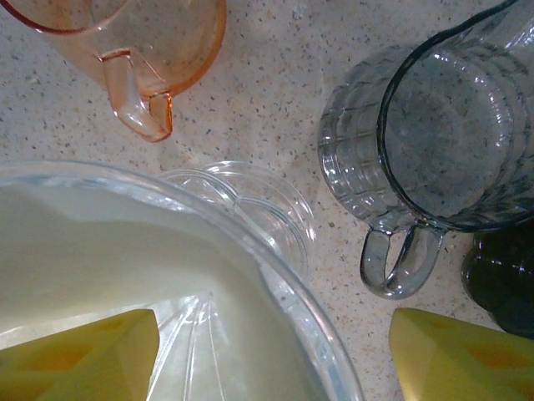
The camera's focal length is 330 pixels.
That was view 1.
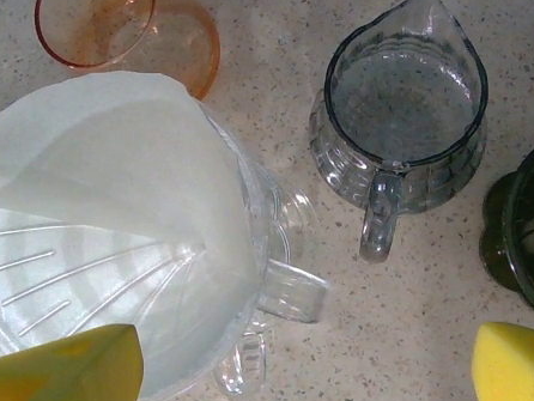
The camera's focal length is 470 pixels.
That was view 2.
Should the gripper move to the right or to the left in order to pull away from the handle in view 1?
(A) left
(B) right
(B) right

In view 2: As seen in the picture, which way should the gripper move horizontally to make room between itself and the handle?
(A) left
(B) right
(A) left

